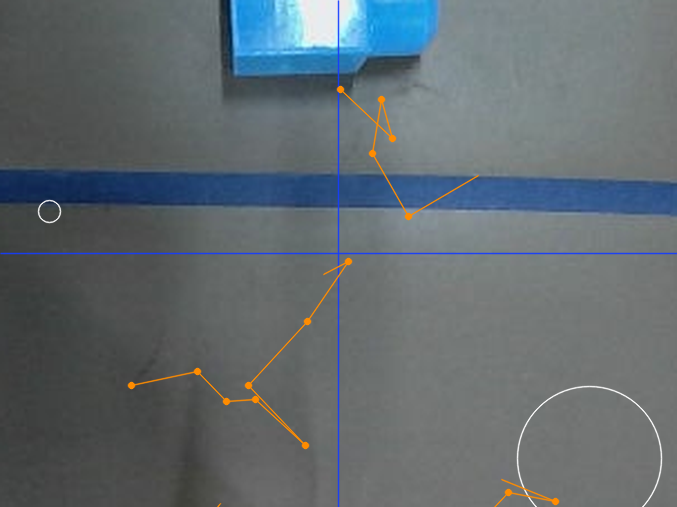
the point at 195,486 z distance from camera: 301 mm
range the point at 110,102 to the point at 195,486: 114 mm
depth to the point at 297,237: 304 mm
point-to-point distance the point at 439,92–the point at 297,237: 60 mm
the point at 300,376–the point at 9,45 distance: 129 mm
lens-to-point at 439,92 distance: 307 mm
